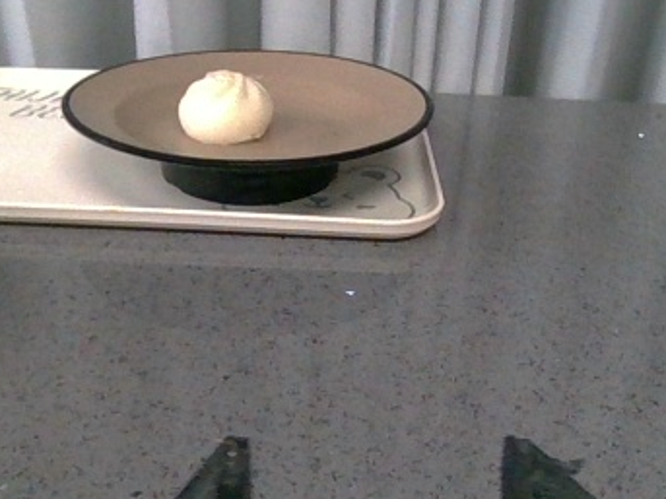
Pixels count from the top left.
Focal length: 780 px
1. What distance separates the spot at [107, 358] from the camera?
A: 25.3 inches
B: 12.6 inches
B: 12.6 inches
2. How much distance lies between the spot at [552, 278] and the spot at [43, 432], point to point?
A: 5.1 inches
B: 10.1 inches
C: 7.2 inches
B: 10.1 inches
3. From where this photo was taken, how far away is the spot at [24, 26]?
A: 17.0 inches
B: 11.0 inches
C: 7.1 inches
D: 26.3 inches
D: 26.3 inches
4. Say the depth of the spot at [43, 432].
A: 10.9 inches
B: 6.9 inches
A: 10.9 inches
